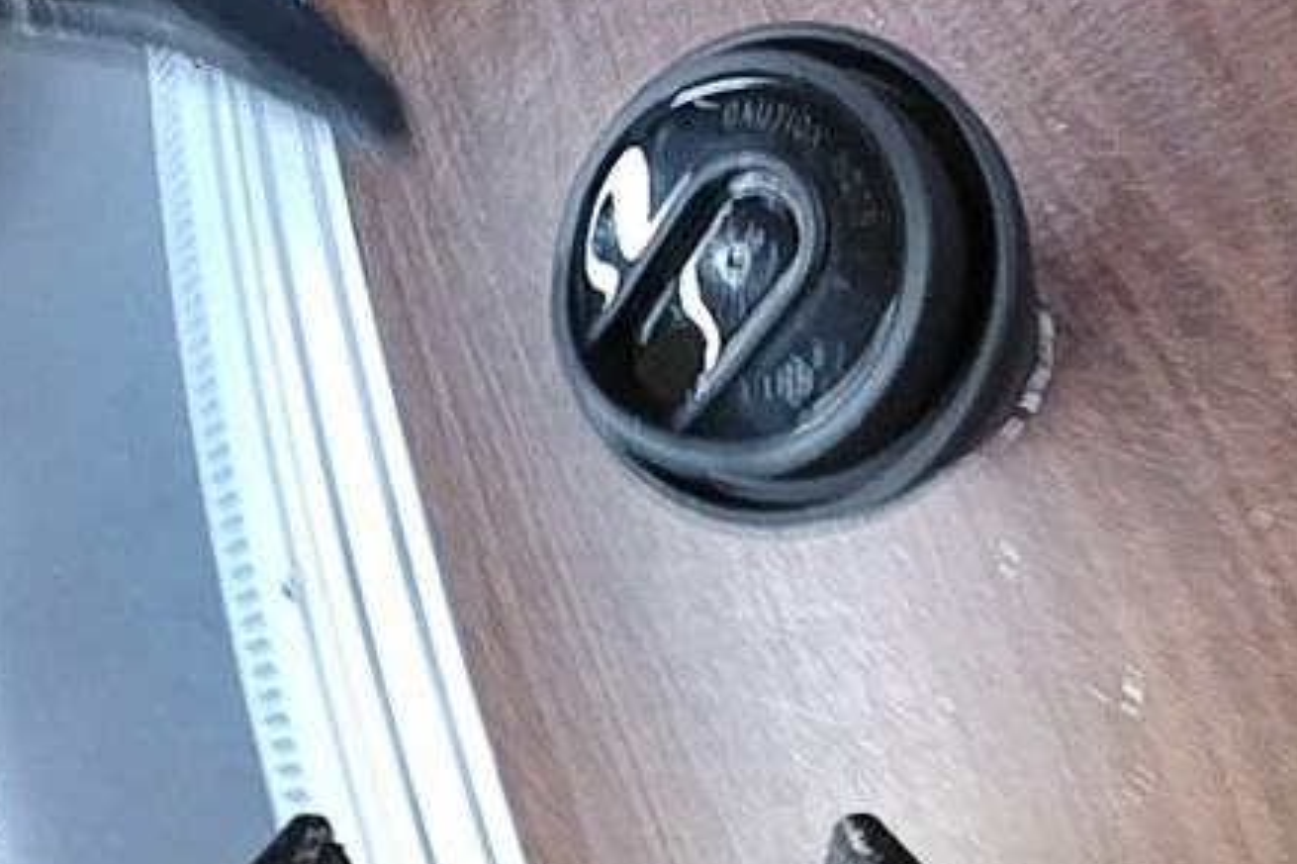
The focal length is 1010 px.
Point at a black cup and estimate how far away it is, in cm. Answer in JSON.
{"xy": [799, 319], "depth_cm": 15.1}
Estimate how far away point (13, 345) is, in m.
0.597
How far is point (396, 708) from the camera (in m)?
0.351
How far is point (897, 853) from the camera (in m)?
0.080
